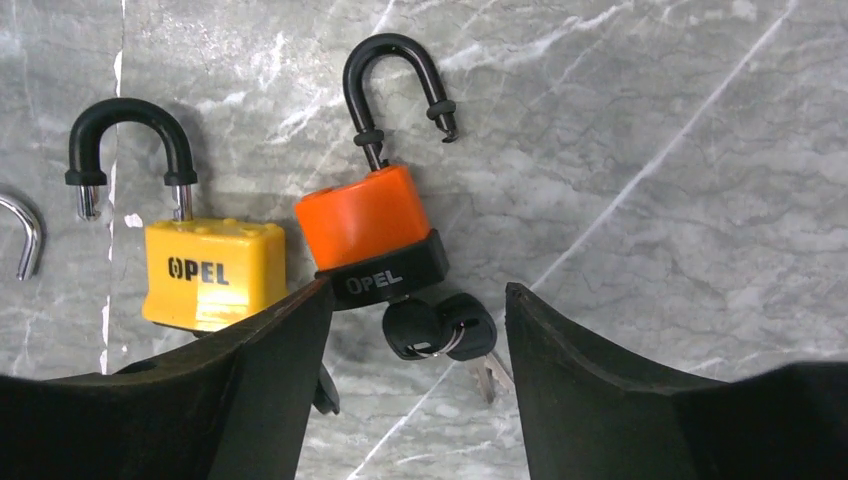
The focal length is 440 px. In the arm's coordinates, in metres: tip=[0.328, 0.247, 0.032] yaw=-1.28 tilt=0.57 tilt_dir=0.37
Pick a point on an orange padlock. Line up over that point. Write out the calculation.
Orange padlock: pixel (365, 222)
Spot straight below the gripper: (415, 289)
Error right in the image ≈ -0.017 m
Error up in the image ≈ 0.023 m
Image right, in the arm's axes = (cos(yaw), sin(yaw)) = (cos(-1.28), sin(-1.28)) = (0.287, -0.958)
Image up, in the arm's axes = (-sin(yaw), cos(yaw)) = (0.958, 0.287)
Move = error right × image right + error up × image up = -0.017 × (0.287, -0.958) + 0.023 × (0.958, 0.287) = (0.017, 0.023) m
Target = tip + move = (0.328, 0.247) + (0.017, 0.023) = (0.345, 0.270) m
Distance to move = √(0.017² + 0.023²) = 0.029 m
Lined up already (within 0.02 m)? 0.029 ≥ 0.02, so no
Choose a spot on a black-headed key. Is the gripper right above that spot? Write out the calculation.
Black-headed key: pixel (436, 329)
Spot straight below the gripper: (415, 289)
Error right in the image ≈ 0.007 m
Error up in the image ≈ -0.018 m
Image right, in the arm's axes = (cos(yaw), sin(yaw)) = (cos(-1.28), sin(-1.28)) = (0.287, -0.958)
Image up, in the arm's axes = (-sin(yaw), cos(yaw)) = (0.958, 0.287)
Move = error right × image right + error up × image up = 0.007 × (0.287, -0.958) + (-0.018) × (0.958, 0.287) = (-0.015, -0.012) m
Target = tip + move = (0.328, 0.247) + (-0.015, -0.012) = (0.313, 0.235) m
Distance to move = √((-0.015)² + (-0.012)²) = 0.019 m
Lined up (within 0.02 m)? 0.019 < 0.02, so yes
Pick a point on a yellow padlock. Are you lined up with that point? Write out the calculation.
Yellow padlock: pixel (213, 272)
Spot straight below the gripper: (415, 289)
Error right in the image ≈ -0.068 m
Error up in the image ≈ 0.008 m
Image right, in the arm's axes = (cos(yaw), sin(yaw)) = (cos(-1.28), sin(-1.28)) = (0.287, -0.958)
Image up, in the arm's axes = (-sin(yaw), cos(yaw)) = (0.958, 0.287)
Move = error right × image right + error up × image up = -0.068 × (0.287, -0.958) + 0.008 × (0.958, 0.287) = (-0.012, 0.067) m
Target = tip + move = (0.328, 0.247) + (-0.012, 0.067) = (0.316, 0.314) m
Distance to move = √((-0.012)² + 0.067²) = 0.068 m
Lined up (within 0.02 m)? 0.068 ≥ 0.02, so no
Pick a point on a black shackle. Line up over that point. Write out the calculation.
Black shackle: pixel (393, 44)
Spot straight below the gripper: (415, 289)
Error right in the image ≈ -0.008 m
Error up in the image ≈ 0.081 m
Image right, in the arm's axes = (cos(yaw), sin(yaw)) = (cos(-1.28), sin(-1.28)) = (0.287, -0.958)
Image up, in the arm's axes = (-sin(yaw), cos(yaw)) = (0.958, 0.287)
Move = error right × image right + error up × image up = -0.008 × (0.287, -0.958) + 0.081 × (0.958, 0.287) = (0.075, 0.031) m
Target = tip + move = (0.328, 0.247) + (0.075, 0.031) = (0.403, 0.278) m
Distance to move = √(0.075² + 0.031²) = 0.081 m
Lined up already (within 0.02 m)? 0.081 ≥ 0.02, so no
